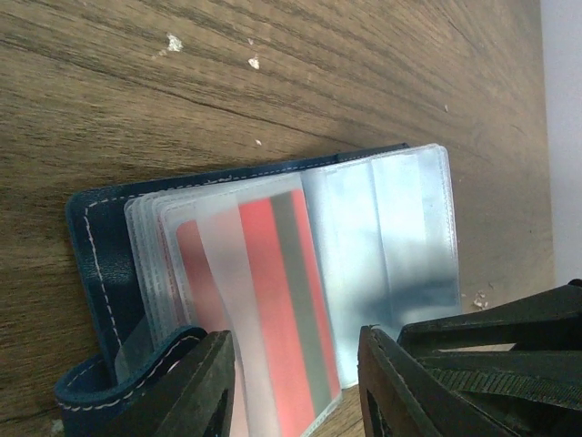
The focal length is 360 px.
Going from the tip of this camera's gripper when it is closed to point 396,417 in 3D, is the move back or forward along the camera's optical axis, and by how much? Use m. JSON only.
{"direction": "back", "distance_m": 0.032}

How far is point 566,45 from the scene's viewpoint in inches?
24.08

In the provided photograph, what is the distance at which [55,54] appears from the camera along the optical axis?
0.088 m

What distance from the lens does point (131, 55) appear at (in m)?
0.102

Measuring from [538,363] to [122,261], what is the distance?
0.130 meters

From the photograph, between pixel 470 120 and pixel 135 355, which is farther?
pixel 470 120

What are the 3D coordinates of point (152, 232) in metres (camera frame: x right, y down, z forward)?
(-0.037, 0.003, 0.091)

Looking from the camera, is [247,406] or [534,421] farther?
[534,421]

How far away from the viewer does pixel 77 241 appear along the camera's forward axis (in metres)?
0.087

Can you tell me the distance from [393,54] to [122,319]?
0.678 feet

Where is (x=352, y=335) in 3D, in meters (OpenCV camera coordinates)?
(0.024, 0.048, 0.150)

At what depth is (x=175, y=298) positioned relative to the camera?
0.308ft

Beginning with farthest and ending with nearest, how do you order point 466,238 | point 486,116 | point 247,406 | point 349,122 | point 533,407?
point 486,116, point 466,238, point 349,122, point 533,407, point 247,406

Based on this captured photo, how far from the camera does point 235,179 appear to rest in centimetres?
12.4

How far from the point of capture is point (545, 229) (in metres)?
0.543

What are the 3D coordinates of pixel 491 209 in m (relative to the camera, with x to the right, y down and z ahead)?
(0.193, -0.012, 0.347)

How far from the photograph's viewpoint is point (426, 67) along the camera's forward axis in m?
0.250

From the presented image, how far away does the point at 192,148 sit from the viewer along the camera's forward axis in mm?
115

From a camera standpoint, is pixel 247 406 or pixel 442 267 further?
pixel 442 267

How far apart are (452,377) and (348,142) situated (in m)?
0.112

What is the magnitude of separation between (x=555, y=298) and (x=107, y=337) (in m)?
0.163

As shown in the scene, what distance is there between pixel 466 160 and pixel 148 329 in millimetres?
288

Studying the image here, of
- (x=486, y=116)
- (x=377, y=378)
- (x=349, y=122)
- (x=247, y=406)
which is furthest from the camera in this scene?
(x=486, y=116)

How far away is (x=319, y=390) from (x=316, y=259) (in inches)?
1.93

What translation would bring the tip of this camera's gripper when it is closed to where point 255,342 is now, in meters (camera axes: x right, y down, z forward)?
(-0.013, 0.003, 0.016)

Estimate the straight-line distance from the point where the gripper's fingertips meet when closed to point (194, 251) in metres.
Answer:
0.038

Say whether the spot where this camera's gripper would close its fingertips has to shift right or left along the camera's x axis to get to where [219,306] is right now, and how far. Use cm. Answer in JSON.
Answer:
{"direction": "left", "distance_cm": 2.2}
